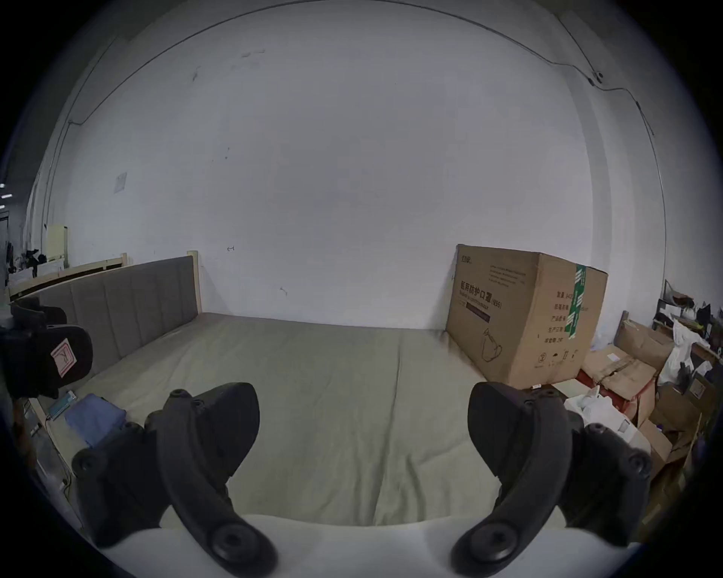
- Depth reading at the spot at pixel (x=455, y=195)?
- approximately 1.01 meters
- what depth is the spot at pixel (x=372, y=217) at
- approximately 1.04 meters
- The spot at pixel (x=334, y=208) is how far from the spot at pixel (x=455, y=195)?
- approximately 0.65 meters
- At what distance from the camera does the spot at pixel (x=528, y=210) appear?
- approximately 0.99 meters
